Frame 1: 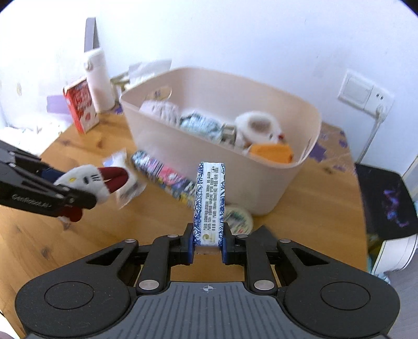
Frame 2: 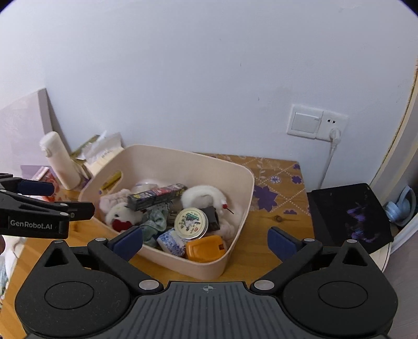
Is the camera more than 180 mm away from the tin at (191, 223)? yes
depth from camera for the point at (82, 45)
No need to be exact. approximately 343 mm
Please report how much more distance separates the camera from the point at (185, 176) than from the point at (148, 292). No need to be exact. approximately 381 mm
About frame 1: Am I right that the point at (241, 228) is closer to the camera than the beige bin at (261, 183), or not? no
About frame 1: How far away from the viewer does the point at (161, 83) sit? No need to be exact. approximately 316 mm
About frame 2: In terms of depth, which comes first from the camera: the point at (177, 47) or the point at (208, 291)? the point at (208, 291)
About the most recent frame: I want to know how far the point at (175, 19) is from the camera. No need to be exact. approximately 309 mm
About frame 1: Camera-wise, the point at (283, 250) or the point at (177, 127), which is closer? the point at (283, 250)
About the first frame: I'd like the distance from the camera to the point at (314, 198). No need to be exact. approximately 293 mm
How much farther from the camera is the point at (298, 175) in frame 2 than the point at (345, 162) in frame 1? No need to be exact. 117 mm
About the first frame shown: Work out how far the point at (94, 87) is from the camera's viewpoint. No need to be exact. approximately 378 mm
